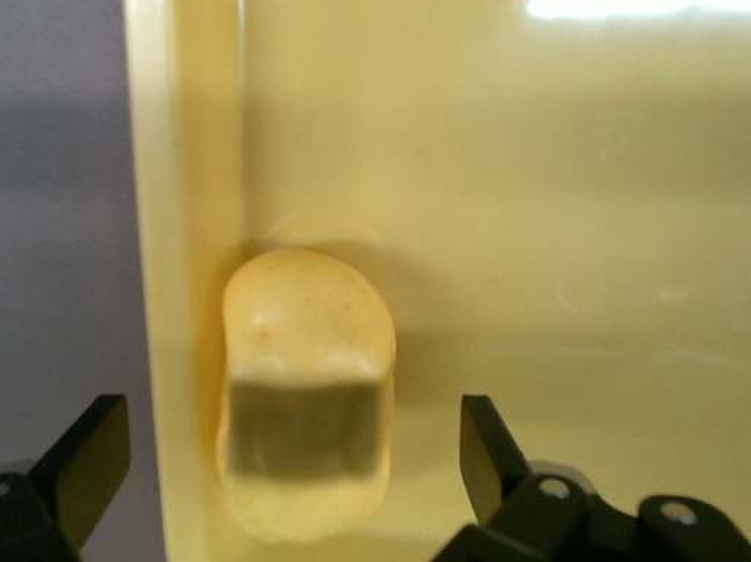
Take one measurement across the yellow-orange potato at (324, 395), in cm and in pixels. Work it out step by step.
Physical span ~ 5.6 cm
Edges: (224, 391), (393, 399)
Span in pixels = sqrt((393 - 224)**2 + (399 - 391)**2) = 169 px
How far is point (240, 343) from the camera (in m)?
0.16
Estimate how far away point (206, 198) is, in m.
0.19
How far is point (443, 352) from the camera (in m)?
0.20
